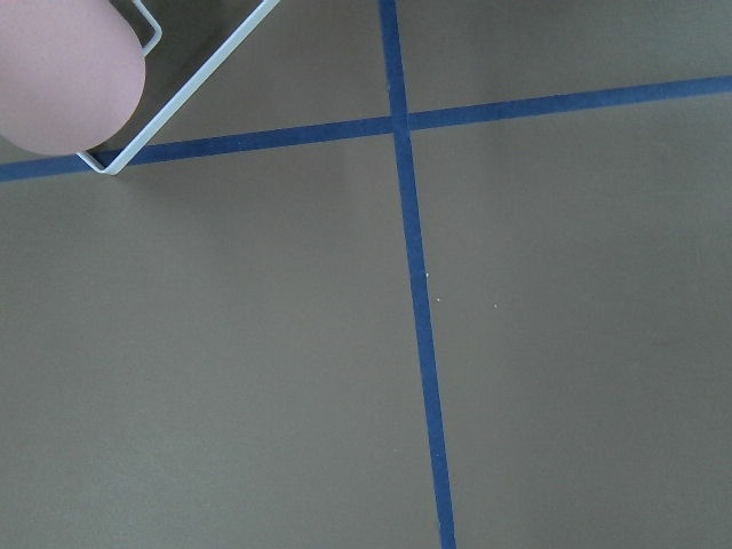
Q1. So how far away from us is the point at column 623, row 408 in this picture in centimetres? A rough figure will do.
A1. About 34 cm from the camera.

Q2. From the camera, how far is the point at column 342, row 110 in centimetres? A rough figure will do.
A2. 31 cm, roughly.

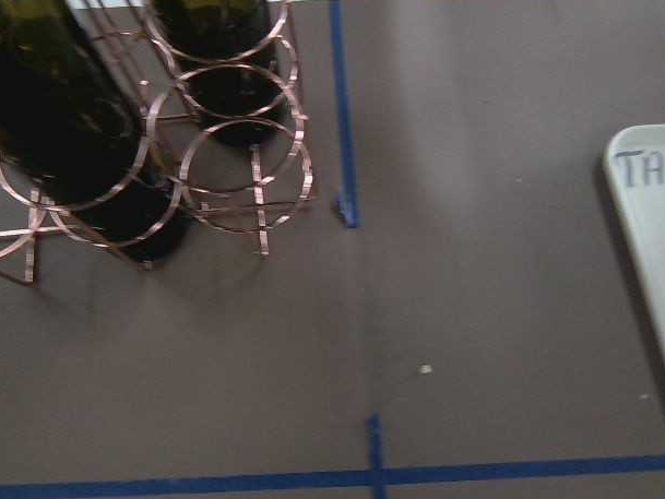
Q3. So how far away from us is the point at column 394, row 26 in this picture in centimetres? A rough figure will do.
A3. About 45 cm from the camera.

Q4. From the camera, how far is the point at column 156, row 69 in centimetres? A rough figure will do.
A4. 43 cm, roughly.

